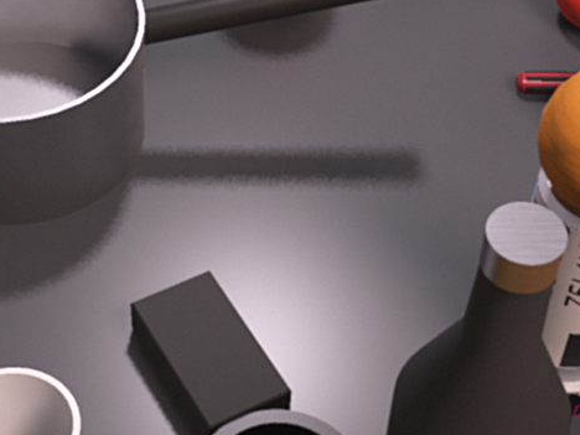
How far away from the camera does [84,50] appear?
1.022 meters

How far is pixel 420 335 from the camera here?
2.910ft

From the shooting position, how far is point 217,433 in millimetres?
809

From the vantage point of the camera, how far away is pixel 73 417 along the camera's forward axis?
735 mm

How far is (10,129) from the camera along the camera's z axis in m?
0.860

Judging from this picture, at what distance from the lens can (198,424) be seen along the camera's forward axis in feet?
2.704

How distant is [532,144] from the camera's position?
0.992 metres

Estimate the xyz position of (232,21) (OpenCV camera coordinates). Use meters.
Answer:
(-0.035, -0.120, 0.918)

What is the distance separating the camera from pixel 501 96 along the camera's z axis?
3.347 feet

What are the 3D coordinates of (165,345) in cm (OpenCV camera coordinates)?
(-7.0, 7.2, 84.2)
